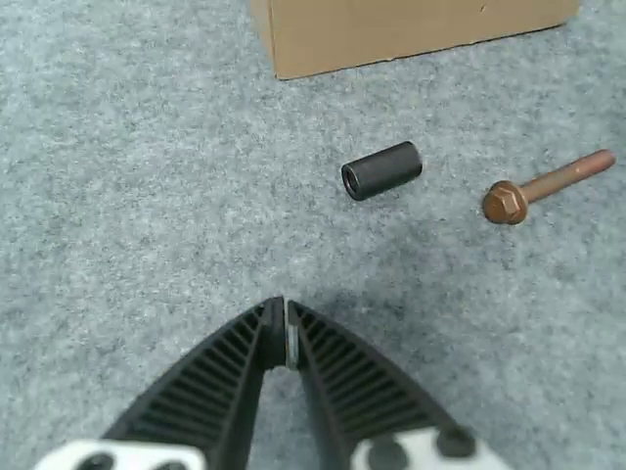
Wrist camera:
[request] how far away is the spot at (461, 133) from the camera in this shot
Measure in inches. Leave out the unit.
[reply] 9.1
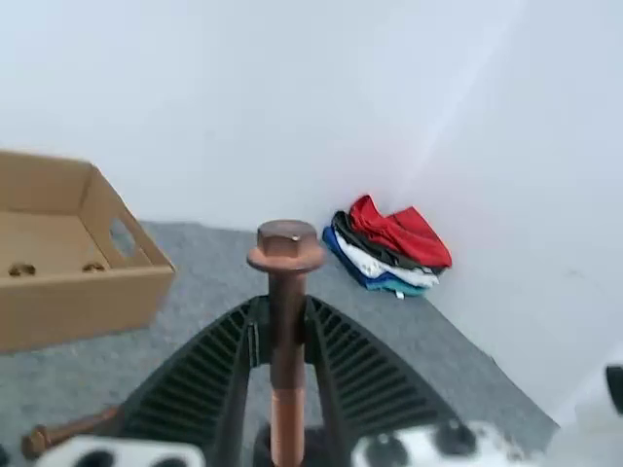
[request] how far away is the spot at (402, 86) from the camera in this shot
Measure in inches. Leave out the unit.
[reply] 26.9
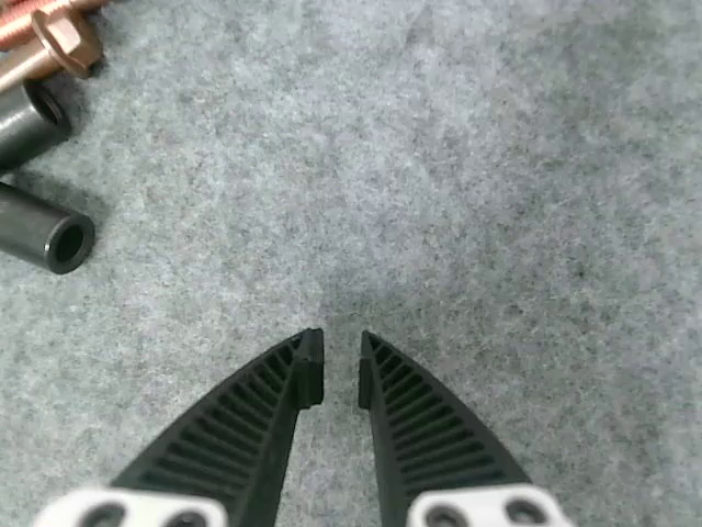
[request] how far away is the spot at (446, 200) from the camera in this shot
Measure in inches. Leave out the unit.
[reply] 5.5
